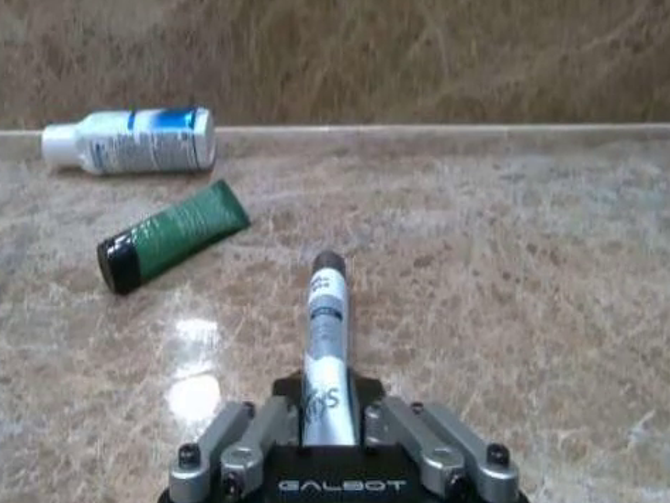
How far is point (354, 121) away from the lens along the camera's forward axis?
1.450 ft

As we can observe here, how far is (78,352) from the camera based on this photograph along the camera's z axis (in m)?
0.244

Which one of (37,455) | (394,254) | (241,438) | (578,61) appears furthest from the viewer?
(578,61)

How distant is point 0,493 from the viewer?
188 mm

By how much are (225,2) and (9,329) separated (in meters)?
0.262

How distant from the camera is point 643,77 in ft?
1.419

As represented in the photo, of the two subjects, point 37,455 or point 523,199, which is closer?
point 37,455

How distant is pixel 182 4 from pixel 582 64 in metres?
0.362

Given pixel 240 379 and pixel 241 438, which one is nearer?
pixel 241 438

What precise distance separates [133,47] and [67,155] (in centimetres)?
9.8

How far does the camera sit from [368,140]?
16.79 inches

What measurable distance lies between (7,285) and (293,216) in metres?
0.194

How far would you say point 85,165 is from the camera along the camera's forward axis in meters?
0.367

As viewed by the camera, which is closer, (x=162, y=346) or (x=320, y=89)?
(x=162, y=346)

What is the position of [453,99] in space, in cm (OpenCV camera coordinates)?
(11.0, -10.6, 43.7)

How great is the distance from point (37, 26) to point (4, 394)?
11.48 inches

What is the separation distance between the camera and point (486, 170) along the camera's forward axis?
39.0 cm

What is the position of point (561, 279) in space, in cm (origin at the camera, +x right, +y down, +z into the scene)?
(14.0, 1.3, 29.5)

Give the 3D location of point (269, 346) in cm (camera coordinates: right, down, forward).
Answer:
(-3.6, 3.9, 25.2)

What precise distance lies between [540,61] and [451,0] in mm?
94

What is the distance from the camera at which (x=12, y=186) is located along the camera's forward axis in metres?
0.364

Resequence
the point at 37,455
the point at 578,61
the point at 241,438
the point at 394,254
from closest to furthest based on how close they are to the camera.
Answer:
the point at 241,438 < the point at 37,455 < the point at 394,254 < the point at 578,61

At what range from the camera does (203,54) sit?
412mm
